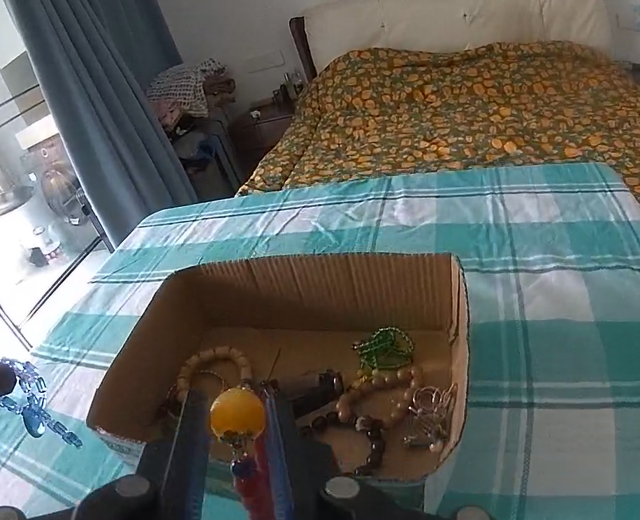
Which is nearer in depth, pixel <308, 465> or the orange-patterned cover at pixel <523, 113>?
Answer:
Pixel <308, 465>.
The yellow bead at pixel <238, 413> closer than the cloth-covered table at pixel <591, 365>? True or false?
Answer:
True.
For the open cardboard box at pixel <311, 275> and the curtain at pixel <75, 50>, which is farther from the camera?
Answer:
The curtain.
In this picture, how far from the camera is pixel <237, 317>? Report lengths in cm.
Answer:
45.9 centimetres.
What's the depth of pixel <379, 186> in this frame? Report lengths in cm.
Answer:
67.3 centimetres.
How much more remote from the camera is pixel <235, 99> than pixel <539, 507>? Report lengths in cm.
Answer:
227.6 centimetres.
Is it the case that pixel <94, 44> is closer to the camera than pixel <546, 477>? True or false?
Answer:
False.
